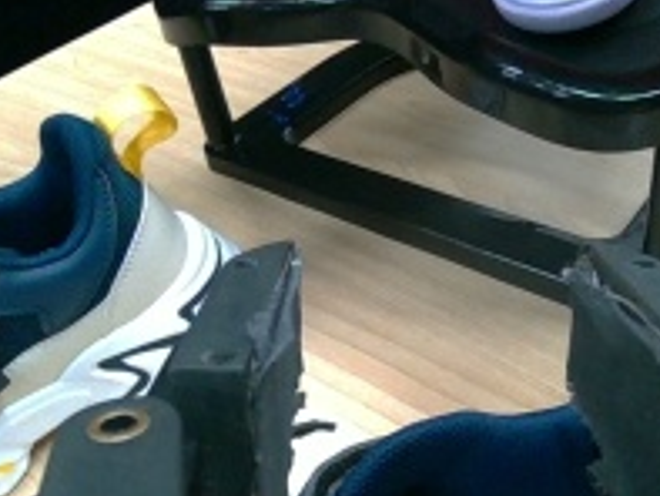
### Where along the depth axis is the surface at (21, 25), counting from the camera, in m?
Roughly 1.074 metres

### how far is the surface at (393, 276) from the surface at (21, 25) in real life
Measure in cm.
Roughly 94.8 centimetres

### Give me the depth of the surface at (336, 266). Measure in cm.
Roughly 33.3 centimetres

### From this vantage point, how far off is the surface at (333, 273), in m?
Roughly 0.330 metres

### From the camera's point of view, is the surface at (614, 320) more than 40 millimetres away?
Yes

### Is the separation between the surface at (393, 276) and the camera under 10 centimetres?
No

